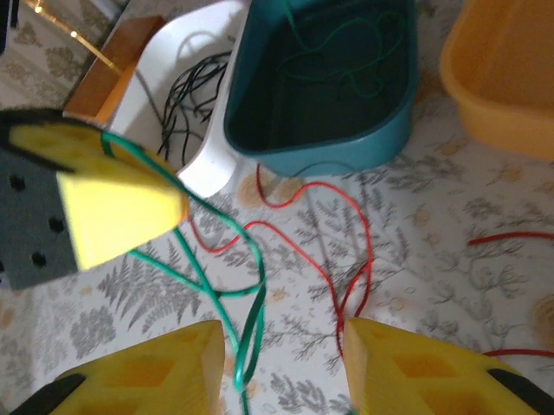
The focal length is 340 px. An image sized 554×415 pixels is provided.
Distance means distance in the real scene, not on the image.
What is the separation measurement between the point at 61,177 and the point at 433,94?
0.959 ft

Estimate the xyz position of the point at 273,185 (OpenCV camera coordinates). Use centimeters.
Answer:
(-0.6, -2.2, 33.5)

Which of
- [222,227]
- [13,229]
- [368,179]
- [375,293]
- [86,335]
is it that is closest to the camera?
[13,229]

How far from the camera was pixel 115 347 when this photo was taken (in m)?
0.344

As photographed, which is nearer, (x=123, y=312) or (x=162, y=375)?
(x=162, y=375)

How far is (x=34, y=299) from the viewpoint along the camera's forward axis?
44.1cm

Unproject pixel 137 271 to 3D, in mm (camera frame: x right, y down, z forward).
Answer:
(-158, 72, 373)

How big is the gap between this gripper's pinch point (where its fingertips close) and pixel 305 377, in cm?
18.1

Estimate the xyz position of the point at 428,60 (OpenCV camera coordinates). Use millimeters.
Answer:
(138, -137, 311)

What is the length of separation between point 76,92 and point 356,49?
0.511 metres

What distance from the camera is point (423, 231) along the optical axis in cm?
25.3

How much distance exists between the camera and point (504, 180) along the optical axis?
241 mm

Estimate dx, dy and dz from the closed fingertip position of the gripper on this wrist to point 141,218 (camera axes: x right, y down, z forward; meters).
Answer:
(-0.050, -0.032, 0.025)

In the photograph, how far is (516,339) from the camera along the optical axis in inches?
7.97

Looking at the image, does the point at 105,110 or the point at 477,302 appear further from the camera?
the point at 105,110

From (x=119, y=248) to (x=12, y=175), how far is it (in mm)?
39

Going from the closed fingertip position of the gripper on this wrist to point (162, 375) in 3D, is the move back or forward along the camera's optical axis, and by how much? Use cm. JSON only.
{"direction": "back", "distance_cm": 2.3}

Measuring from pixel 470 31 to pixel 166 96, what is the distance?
0.365m

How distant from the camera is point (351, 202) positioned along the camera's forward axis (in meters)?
0.288

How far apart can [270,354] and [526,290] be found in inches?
7.26

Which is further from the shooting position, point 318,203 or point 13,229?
point 318,203

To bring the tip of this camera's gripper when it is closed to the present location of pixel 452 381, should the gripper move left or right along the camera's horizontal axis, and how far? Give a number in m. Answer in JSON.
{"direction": "right", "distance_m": 0.030}

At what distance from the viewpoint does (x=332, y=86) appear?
0.345 meters

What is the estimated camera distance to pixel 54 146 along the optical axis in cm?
11.9

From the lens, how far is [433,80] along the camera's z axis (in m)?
0.300

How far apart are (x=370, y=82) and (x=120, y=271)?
1.111 feet

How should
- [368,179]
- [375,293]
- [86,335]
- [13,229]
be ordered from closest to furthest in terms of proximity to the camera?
[13,229]
[375,293]
[368,179]
[86,335]
